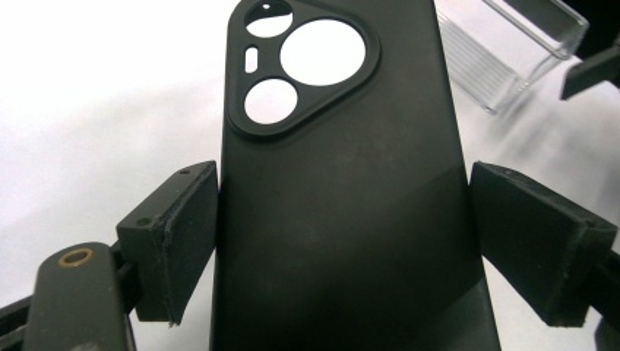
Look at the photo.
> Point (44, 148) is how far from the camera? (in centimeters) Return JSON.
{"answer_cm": 17.0}
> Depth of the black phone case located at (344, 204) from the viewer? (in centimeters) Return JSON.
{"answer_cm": 8.4}
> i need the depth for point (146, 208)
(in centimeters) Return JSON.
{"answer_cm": 6.8}
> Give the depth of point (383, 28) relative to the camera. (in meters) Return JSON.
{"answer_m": 0.104}
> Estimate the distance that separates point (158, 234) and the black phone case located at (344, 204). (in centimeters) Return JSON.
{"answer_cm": 4.5}
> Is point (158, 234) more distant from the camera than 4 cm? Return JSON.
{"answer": true}
